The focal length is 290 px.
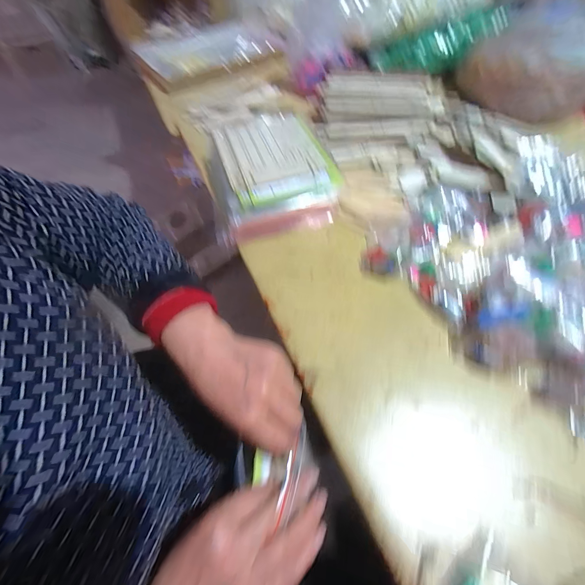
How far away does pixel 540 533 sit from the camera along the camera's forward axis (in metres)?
0.238

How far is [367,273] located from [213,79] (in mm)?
738

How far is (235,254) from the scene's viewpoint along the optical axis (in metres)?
1.343

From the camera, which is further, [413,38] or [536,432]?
[413,38]

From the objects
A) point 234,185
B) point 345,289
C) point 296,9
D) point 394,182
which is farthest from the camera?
point 296,9

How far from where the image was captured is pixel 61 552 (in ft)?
0.546

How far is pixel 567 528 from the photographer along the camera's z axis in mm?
238

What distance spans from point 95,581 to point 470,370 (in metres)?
0.354

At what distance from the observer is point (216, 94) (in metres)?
0.712

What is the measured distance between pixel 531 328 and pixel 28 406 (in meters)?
0.430

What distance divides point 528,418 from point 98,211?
0.492m

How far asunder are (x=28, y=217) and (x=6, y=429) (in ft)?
0.581

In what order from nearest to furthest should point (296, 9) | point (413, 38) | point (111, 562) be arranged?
1. point (111, 562)
2. point (413, 38)
3. point (296, 9)

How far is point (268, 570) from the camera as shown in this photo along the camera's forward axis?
0.211 meters

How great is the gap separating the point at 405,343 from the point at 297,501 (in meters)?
0.199

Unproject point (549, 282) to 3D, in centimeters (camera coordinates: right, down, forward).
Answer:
(27.6, -1.1, 31.0)

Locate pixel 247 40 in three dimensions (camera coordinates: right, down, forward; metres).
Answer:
(-0.143, -0.791, 0.906)

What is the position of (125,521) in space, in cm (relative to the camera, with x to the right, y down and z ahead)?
(-11.1, 15.3, 19.3)

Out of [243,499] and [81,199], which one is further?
[81,199]

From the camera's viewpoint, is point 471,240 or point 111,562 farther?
point 471,240

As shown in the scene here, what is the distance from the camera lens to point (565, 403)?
0.939 ft

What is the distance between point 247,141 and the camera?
0.484 m

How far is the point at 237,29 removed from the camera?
93.5 centimetres
